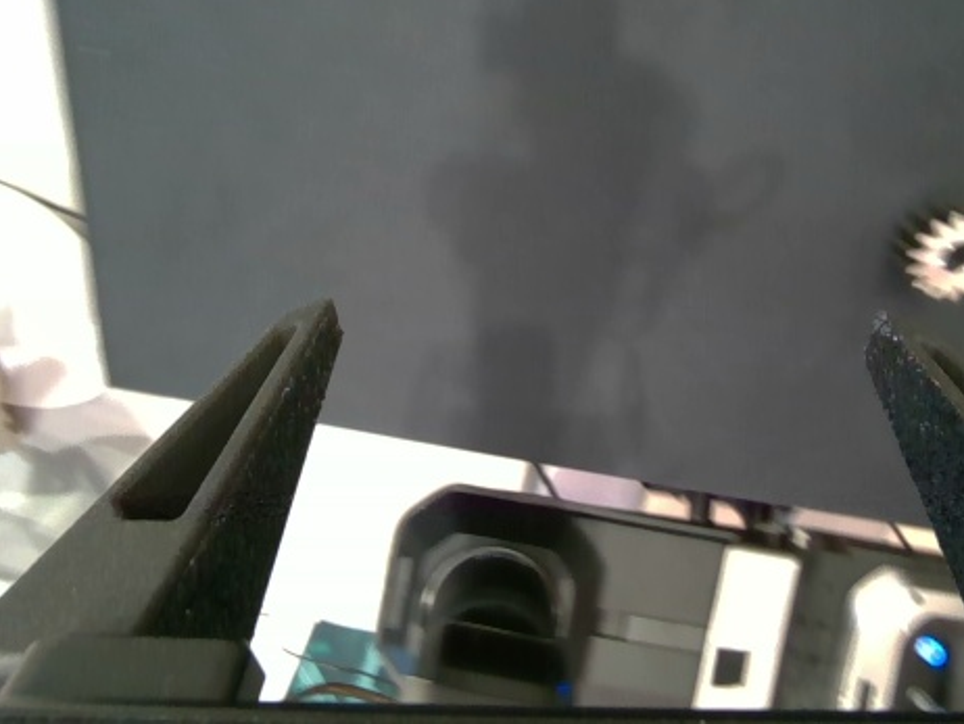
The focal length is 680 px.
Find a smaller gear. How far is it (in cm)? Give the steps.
Pixel: (956, 247)
Opposite edges: (955, 213), (955, 301)
Size in the image = 301 − 213 = 88 px
Actual size ≈ 4.2 cm
Depth = focal length × actual size / size in the image = 680 × 4.2 / 88 = 32.5 cm
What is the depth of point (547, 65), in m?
0.303
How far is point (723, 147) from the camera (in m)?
0.316
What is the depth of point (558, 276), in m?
0.349
